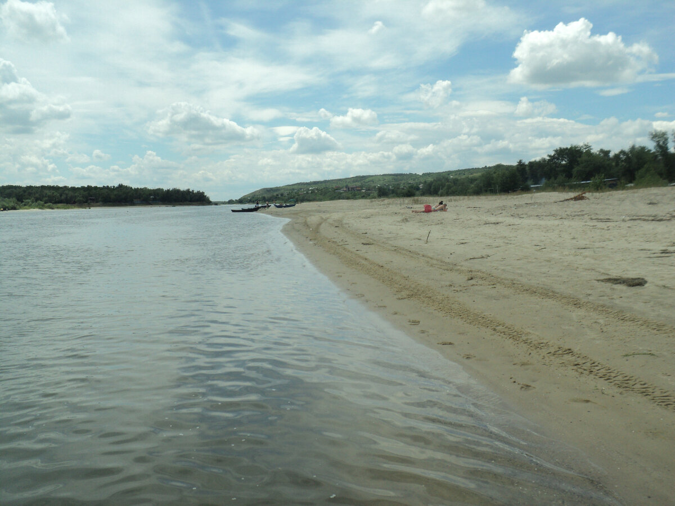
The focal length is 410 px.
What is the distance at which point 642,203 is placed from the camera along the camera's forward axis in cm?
2150

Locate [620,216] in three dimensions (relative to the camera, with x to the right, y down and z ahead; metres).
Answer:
(12.49, -1.63, 18.12)

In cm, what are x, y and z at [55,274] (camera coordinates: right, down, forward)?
(-955, 73, 1391)

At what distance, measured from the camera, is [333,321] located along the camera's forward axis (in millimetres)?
7855

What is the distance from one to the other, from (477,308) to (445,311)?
0.59m

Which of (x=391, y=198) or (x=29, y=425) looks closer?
(x=29, y=425)

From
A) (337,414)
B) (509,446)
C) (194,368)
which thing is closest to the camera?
(509,446)

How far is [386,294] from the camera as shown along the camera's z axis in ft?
31.9

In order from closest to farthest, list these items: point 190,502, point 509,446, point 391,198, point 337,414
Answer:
point 190,502 → point 509,446 → point 337,414 → point 391,198

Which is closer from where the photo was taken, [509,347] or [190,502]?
[190,502]

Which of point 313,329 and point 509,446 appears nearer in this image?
point 509,446

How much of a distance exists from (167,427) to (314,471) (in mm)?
1680

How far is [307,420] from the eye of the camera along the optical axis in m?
4.09

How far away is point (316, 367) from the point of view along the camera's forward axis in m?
5.52

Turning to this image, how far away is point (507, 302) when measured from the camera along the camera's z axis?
7.68m

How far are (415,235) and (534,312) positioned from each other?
1161cm

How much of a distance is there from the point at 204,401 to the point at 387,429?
6.78 ft

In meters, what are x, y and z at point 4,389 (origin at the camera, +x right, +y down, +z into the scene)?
(-4.09, 1.68, 5.04)

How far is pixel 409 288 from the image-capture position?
386 inches

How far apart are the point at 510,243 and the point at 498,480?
11.5m

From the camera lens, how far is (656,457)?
10.7 feet

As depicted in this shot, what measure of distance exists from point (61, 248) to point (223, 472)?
81.1ft

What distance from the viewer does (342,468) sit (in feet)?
10.8
